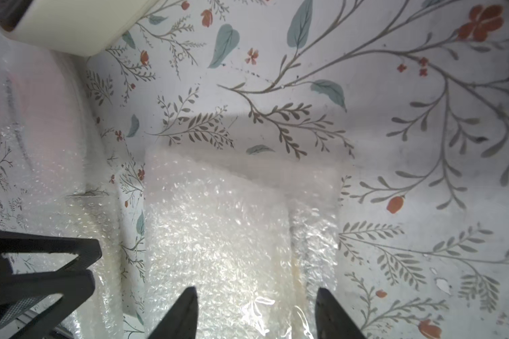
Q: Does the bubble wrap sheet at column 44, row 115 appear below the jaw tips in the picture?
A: No.
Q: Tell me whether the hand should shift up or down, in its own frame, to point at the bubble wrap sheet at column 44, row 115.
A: Up.
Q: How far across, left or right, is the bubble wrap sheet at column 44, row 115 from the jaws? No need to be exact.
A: Left 25 centimetres.
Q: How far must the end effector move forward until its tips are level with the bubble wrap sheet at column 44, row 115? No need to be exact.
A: Roughly 19 centimetres.
